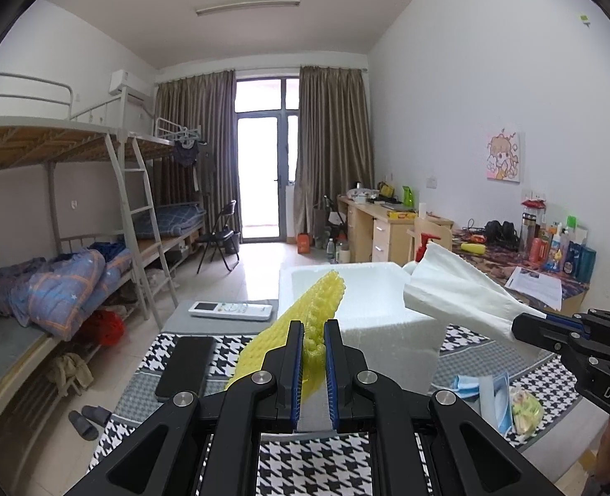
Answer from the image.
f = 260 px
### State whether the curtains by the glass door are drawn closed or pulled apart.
Pulled apart.

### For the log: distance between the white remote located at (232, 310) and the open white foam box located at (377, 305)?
0.308 meters.

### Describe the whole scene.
A dorm-like room has metal bunk beds on the left, cluttered desks along the right wall, and a tall glass door between curtains at the back. In front, robot grippers reach over a table with a patterned cloth, a white box and several small items. One gripper holds a yellow item and another holds a white cloth-like item.

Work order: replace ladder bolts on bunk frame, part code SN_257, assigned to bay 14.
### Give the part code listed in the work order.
SN_257

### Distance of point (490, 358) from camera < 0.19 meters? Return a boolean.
False

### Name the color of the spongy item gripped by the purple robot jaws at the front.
It's yellow, but the jaws are black, not purple.

